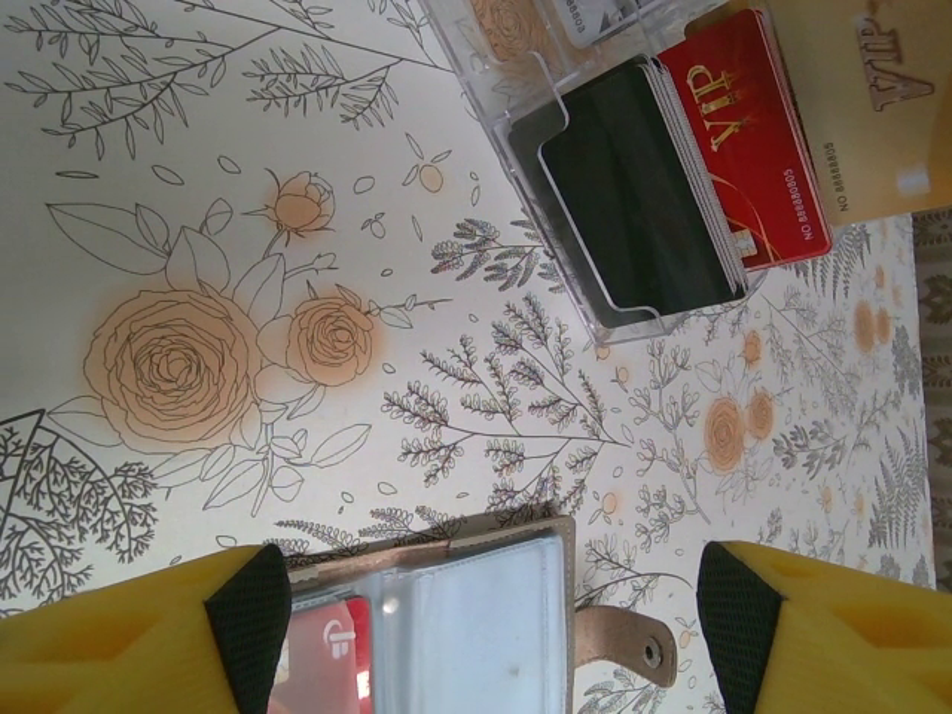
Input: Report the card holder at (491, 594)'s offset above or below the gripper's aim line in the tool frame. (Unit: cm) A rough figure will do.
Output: Move 8 cm down.
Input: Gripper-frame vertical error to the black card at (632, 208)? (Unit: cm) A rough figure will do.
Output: It's 3 cm up.
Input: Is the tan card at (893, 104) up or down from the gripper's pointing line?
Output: Move up.
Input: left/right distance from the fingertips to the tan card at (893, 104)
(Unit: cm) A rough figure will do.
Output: Best guess: 13 cm right.
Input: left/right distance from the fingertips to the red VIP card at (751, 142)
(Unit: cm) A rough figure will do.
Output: Best guess: 9 cm right.
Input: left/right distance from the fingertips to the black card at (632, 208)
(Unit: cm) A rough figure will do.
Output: Best guess: 5 cm right.
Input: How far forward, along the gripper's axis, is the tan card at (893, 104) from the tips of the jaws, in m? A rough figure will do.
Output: Approximately 0.14 m.
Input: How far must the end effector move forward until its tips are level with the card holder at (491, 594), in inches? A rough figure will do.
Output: I'd say 3 in.
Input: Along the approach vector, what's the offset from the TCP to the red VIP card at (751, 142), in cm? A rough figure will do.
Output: Looks like 14 cm.
